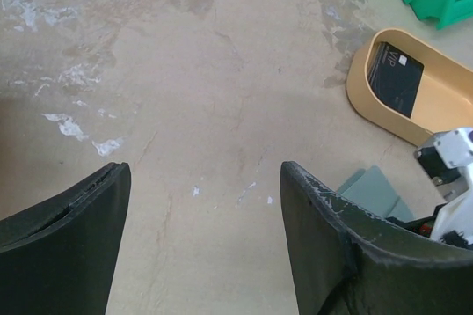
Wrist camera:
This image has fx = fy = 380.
Which of the black credit card located at (x=395, y=72) and the tan oval tray located at (x=460, y=98) is closer to the fingertips of the robot arm? Tell me briefly. It would be the black credit card.
